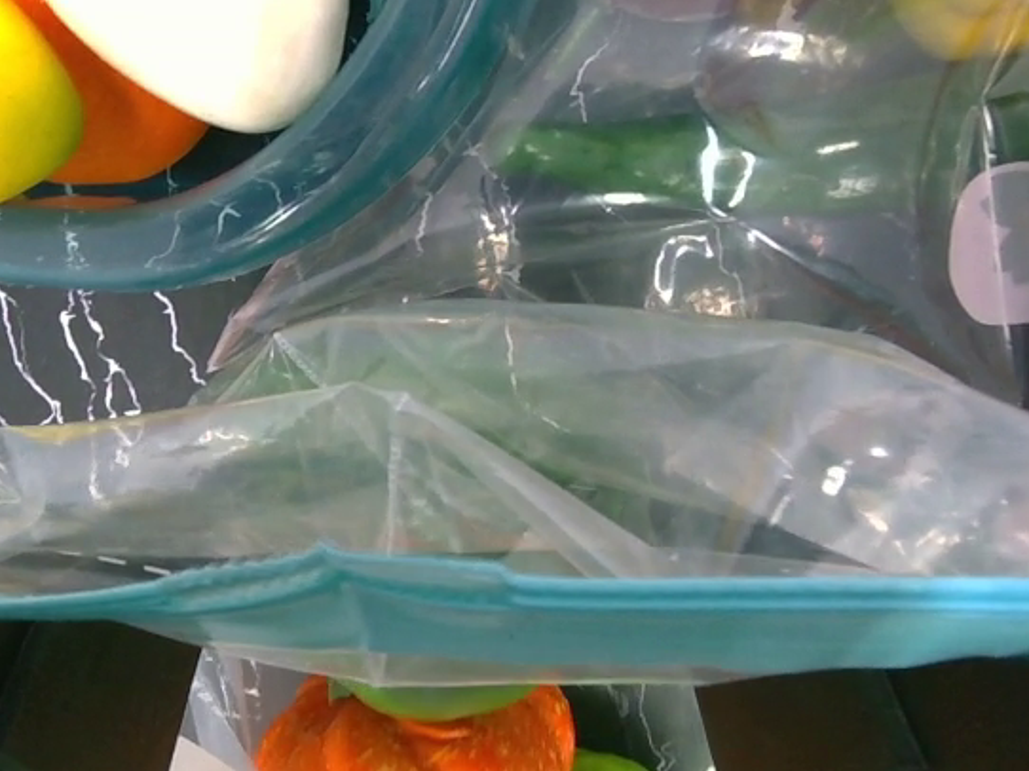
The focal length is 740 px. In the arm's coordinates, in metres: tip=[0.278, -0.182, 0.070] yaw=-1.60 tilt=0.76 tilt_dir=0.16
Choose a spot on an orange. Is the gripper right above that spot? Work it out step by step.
Orange: pixel (137, 133)
Spot straight below the gripper: (482, 444)
Offset right in the picture ≈ -0.069 m
Offset up in the picture ≈ 0.075 m
Picture right, in the arm's axes = (cos(yaw), sin(yaw)) = (cos(-1.60), sin(-1.60)) = (-0.029, -1.000)
Picture up, in the arm's axes = (-sin(yaw), cos(yaw)) = (1.000, -0.029)
Move = offset right * picture right + offset up * picture up = -0.069 * (-0.029, -1.000) + 0.075 * (1.000, -0.029) = (0.077, 0.067) m
New position = tip + move = (0.278, -0.182) + (0.077, 0.067) = (0.355, -0.115) m
Length of the move = sqrt(0.077^2 + 0.067^2) = 0.102 m
Lined up (within 0.02 m)? 0.102 >= 0.02, so no
